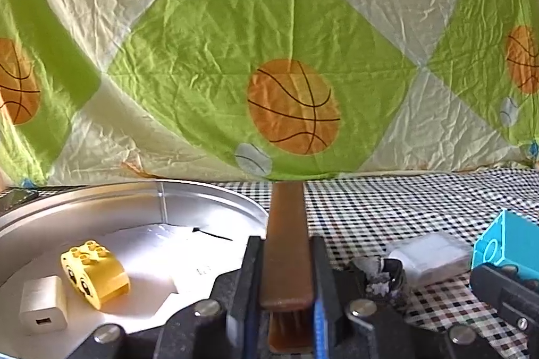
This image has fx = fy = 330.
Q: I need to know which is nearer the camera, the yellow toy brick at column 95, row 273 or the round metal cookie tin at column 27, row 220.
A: the yellow toy brick
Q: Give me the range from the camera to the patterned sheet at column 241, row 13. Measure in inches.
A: 18.3 inches
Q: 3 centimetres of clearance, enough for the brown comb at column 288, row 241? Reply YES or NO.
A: YES
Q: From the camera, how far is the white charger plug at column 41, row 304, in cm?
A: 16.7 centimetres
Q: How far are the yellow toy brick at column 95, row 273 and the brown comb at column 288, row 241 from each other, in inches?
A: 6.7 inches
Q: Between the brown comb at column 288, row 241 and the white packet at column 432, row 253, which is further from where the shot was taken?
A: the white packet
